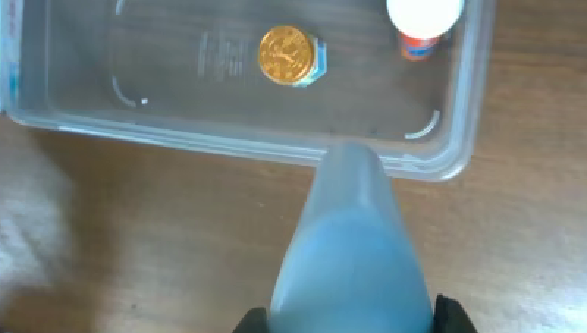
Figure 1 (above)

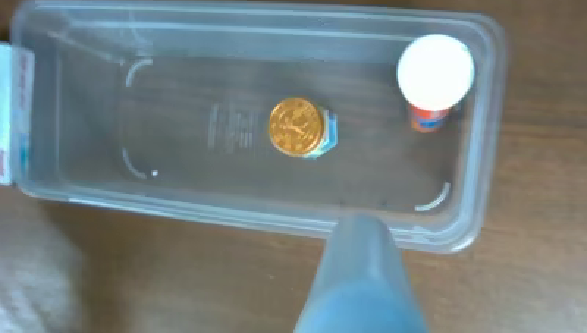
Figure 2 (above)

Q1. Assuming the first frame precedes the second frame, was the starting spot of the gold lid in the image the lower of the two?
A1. no

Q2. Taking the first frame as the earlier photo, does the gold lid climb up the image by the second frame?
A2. no

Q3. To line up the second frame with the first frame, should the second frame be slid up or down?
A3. up

